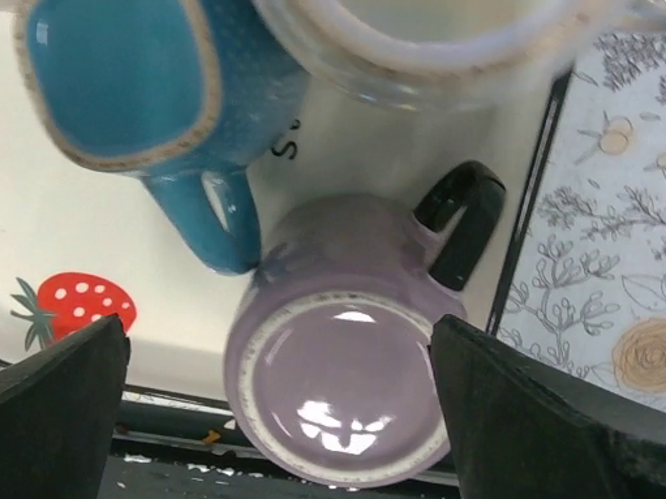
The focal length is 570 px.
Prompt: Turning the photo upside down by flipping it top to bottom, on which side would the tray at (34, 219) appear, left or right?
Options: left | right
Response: left

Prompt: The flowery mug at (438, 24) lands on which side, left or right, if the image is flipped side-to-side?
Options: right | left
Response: left

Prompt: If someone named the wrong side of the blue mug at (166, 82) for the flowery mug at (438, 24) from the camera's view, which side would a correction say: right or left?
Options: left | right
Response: right

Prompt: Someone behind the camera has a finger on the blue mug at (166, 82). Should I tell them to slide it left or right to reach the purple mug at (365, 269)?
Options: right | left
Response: right

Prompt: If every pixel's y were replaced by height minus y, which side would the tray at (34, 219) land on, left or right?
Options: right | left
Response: left

